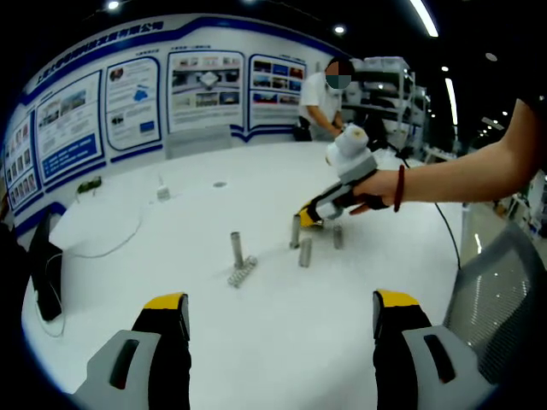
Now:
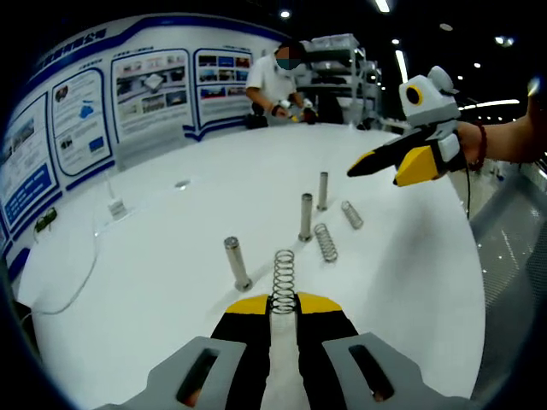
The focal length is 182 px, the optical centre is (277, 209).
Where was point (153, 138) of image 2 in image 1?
[202, 135]
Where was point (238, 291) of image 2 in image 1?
[234, 269]
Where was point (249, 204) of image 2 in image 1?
[266, 212]
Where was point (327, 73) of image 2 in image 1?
[377, 94]
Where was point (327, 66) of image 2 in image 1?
[380, 87]
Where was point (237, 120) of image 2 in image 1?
[285, 128]
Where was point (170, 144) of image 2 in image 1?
[219, 140]
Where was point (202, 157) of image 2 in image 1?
[243, 163]
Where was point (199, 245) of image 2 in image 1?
[220, 234]
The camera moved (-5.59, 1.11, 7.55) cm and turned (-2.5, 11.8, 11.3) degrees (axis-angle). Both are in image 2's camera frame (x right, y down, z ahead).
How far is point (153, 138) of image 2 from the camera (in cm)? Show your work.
Match in image 1: (202, 135)
Lens distortion: too large to triangulate
Depth by eye ≈ 76.8 cm
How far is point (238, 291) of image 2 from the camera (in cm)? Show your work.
Match in image 1: (234, 269)
Lens distortion: too large to triangulate
Depth by eye ≈ 15.7 cm
